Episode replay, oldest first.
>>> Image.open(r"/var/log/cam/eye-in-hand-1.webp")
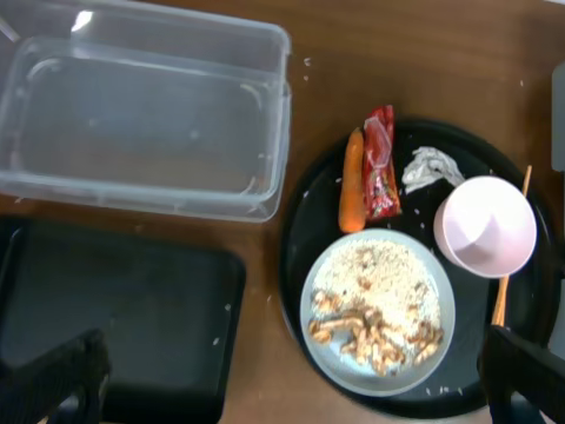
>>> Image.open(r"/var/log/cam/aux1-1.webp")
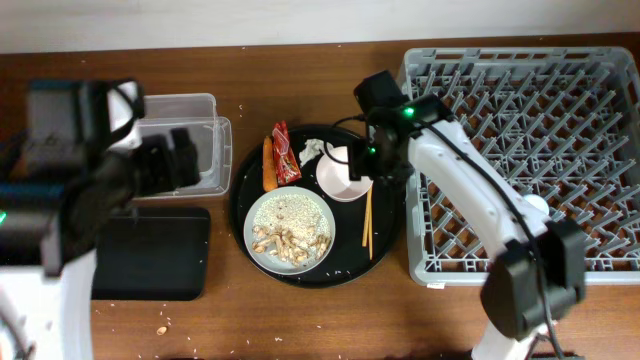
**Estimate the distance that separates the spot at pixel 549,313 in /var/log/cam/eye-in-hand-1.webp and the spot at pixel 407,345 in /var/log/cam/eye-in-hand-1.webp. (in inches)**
The distance is about 7.6 in.

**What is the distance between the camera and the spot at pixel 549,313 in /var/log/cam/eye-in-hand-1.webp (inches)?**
Maybe 18.3 in.

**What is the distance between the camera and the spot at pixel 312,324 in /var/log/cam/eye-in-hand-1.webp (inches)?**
Roughly 17.1 in.

